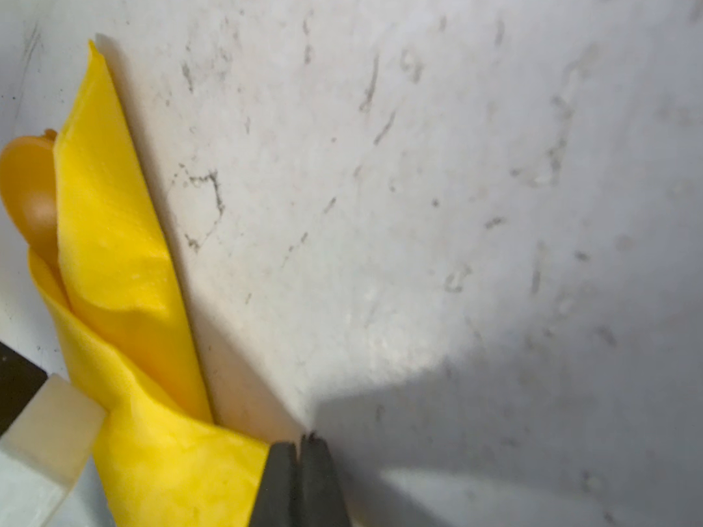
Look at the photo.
Measured from the camera, the spot at (385, 99) is 7 cm away.
The segment joining the spot at (128, 293) and the spot at (385, 99) has a length of 8 cm.
Seen from the camera, the spot at (237, 26) lies at a depth of 9 cm.
The spot at (509, 310) lies at roughly 7 cm from the camera.
The scene depth at the spot at (192, 97) is 10 cm.
Checking the spot at (460, 447) against the spot at (190, 379), the one with less depth is the spot at (460, 447).
The image puts the spot at (128, 293) at a depth of 11 cm.
